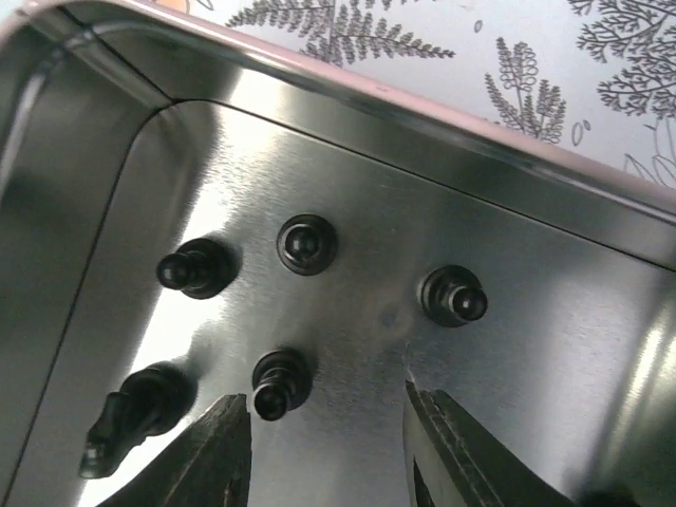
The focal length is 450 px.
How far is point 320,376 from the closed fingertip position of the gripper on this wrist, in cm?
2.6

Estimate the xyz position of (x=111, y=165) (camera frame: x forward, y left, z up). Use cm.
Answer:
(11.7, 5.9, 2.3)

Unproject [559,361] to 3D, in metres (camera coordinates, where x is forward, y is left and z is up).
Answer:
(0.120, -0.058, -0.029)

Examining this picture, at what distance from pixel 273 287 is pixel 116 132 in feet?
0.183

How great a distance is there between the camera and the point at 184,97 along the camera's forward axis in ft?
0.386

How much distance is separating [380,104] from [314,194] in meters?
0.050

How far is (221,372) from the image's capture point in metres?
0.121

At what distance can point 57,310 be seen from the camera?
0.390 ft

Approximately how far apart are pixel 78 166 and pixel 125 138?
0.058 feet

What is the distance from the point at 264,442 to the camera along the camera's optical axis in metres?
0.122

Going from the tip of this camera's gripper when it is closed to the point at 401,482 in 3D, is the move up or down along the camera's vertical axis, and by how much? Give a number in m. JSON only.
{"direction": "down", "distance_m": 0.027}

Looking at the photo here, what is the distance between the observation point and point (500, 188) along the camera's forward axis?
116 millimetres

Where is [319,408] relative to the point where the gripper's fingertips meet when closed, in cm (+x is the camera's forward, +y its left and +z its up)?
(2.6, 0.5, -0.7)

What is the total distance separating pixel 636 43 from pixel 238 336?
132 mm

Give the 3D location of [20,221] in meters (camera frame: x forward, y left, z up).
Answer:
(0.089, 0.064, 0.006)

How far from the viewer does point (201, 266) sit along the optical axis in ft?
0.348

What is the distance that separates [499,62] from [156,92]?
3.53 inches

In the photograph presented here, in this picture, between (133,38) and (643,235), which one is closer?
(133,38)

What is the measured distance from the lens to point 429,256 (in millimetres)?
120

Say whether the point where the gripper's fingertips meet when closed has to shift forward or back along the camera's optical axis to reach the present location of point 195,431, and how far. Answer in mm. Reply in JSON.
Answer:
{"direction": "back", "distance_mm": 21}

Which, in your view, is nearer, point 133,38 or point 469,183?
point 133,38

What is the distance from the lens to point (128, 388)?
0.110 meters

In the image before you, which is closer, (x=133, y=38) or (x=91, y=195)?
(x=133, y=38)

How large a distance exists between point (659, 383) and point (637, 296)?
0.079 feet

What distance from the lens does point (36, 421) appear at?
12.3 centimetres
